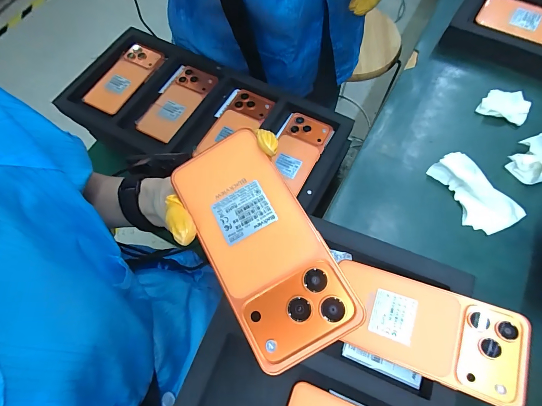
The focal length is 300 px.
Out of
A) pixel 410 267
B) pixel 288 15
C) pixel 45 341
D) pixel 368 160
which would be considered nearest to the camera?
pixel 45 341

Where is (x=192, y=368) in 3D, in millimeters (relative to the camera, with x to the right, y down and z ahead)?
(-72, 153, 277)

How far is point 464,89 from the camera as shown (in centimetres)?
41.8

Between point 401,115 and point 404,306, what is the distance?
10.05 inches

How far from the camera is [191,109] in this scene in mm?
533

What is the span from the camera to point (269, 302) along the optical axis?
20.1 centimetres

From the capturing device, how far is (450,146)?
0.384 meters

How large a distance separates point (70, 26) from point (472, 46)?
6.137ft

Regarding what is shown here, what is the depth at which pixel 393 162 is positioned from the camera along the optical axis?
380mm

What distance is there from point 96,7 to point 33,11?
30.4 centimetres

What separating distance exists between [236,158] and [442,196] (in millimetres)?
263

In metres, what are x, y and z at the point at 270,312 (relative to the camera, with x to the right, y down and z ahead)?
(0.000, 0.073, 0.199)

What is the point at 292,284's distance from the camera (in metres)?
0.200

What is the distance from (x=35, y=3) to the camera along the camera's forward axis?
4.720ft

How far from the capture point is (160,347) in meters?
0.385

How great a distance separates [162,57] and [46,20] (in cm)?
141.1

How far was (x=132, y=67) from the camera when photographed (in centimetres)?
57.2

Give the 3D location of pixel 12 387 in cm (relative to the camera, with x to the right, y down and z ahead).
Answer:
(-14.8, 10.6, 17.3)

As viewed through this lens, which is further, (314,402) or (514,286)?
(514,286)

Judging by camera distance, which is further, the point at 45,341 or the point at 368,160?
the point at 368,160

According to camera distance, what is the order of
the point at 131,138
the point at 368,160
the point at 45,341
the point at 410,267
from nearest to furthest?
the point at 45,341
the point at 410,267
the point at 368,160
the point at 131,138

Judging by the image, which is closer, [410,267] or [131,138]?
[410,267]

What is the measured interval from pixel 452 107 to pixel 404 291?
0.893ft
